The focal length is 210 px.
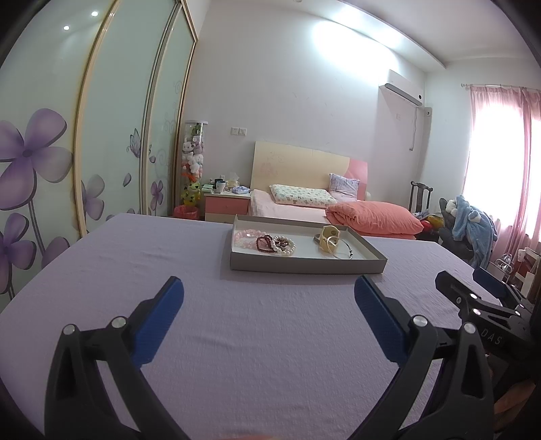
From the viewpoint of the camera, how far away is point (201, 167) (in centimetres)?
209.0

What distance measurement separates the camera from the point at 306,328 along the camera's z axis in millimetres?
248

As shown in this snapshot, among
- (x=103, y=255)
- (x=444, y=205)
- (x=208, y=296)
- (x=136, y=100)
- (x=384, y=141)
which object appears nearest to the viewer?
(x=208, y=296)

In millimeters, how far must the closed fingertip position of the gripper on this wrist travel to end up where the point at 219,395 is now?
138

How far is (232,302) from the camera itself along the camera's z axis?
278 millimetres

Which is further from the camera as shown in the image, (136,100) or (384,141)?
(384,141)

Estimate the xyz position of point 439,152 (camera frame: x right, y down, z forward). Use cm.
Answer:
(254.1, -102.4, 221.2)

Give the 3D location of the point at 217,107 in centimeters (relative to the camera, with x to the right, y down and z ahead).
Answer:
(-58.6, -127.6, 203.6)

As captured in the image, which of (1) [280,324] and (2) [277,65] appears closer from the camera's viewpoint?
(1) [280,324]

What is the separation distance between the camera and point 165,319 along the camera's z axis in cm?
8.2

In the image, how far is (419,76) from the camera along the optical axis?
6.940 ft

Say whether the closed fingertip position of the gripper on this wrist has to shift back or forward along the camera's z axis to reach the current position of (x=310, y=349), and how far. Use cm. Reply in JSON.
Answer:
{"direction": "forward", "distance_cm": 8.2}

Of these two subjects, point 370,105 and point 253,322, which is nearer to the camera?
point 253,322

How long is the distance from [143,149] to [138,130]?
0.159m

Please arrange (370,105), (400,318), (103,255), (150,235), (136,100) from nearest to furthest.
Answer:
(400,318) → (103,255) → (150,235) → (136,100) → (370,105)

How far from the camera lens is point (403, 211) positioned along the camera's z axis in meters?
1.440

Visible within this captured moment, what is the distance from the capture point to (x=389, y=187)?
8.815ft

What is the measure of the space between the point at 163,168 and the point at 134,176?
1.886ft

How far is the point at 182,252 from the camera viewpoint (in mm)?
380

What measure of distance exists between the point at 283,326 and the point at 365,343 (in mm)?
115

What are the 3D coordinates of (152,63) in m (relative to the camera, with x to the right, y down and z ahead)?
(-0.857, -1.154, 1.010)

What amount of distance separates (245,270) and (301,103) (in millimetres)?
2361

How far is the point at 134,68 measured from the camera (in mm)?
812

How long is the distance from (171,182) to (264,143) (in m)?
1.133

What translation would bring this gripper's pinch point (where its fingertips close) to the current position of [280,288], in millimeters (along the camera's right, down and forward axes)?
(18, 75, 194)

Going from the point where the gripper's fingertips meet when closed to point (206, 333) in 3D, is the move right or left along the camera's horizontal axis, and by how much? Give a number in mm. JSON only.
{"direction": "left", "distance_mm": 75}

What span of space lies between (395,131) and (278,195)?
2072mm
